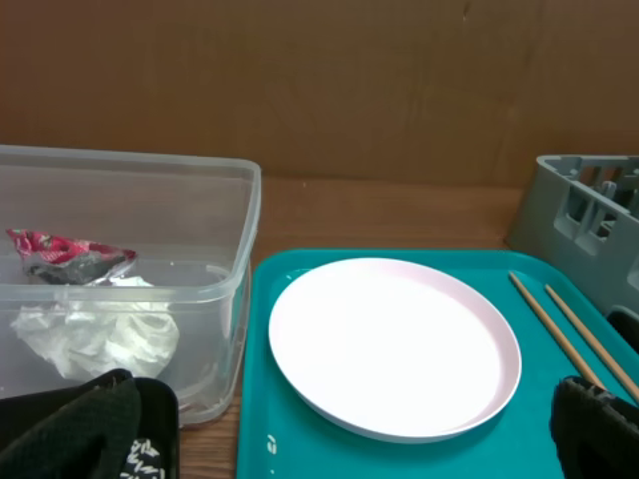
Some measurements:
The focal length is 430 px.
The range from the camera to the spot at (445, 236) is 0.500 metres.
The image puts the spot at (204, 321) at a depth of 0.232 metres.
The segment joining the spot at (445, 236) and the spot at (7, 390) has a length of 0.417 metres.
By my estimate, the spot at (7, 390) is 0.264 metres from the camera.
The spot at (204, 321) and the spot at (129, 147) sit about 0.444 metres from each other.
